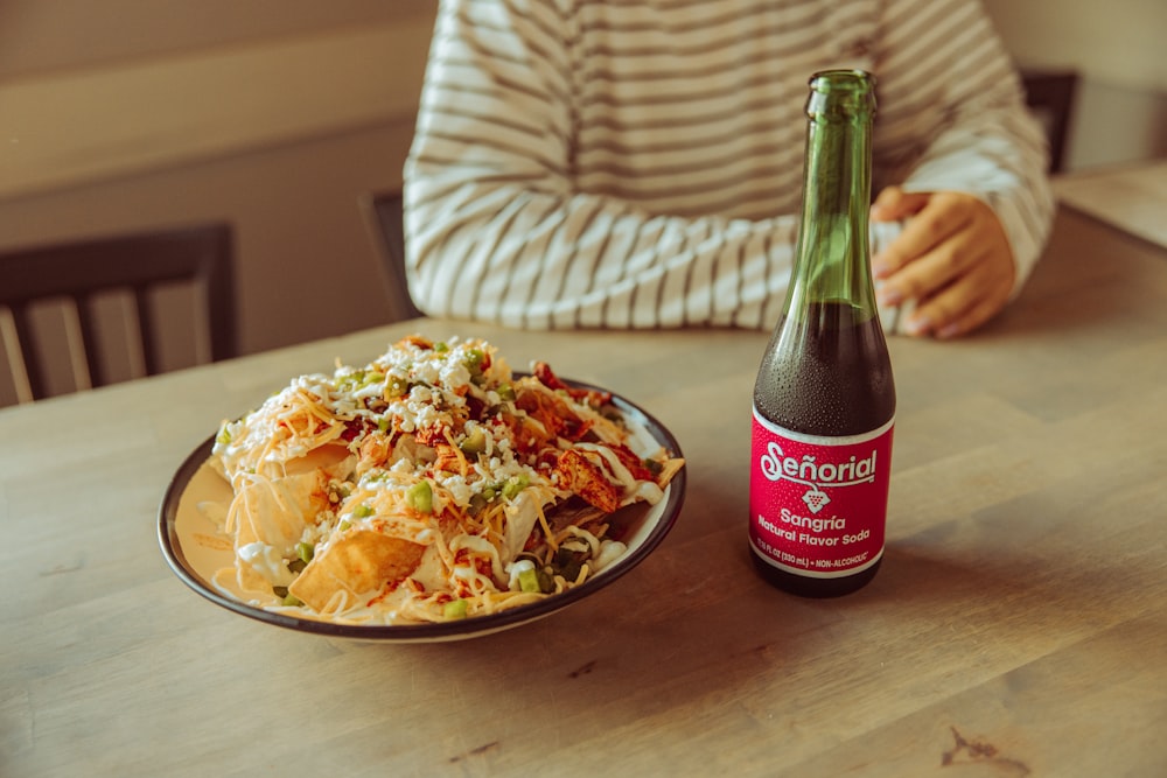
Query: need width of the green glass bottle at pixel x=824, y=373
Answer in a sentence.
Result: In reality, the green glass bottle at pixel x=824, y=373 is 57mm wide.
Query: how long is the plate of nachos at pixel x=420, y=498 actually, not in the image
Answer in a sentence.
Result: The real-world length of the plate of nachos at pixel x=420, y=498 comes to approximately 241mm.
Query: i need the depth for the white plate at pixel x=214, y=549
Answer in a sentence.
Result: The distance between the lens and the white plate at pixel x=214, y=549 is 717mm.
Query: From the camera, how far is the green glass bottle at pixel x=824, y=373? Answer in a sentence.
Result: The range from the camera to the green glass bottle at pixel x=824, y=373 is 679mm.
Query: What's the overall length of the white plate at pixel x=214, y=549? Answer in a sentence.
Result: Measured along its longest side, the white plate at pixel x=214, y=549 is about 222mm.
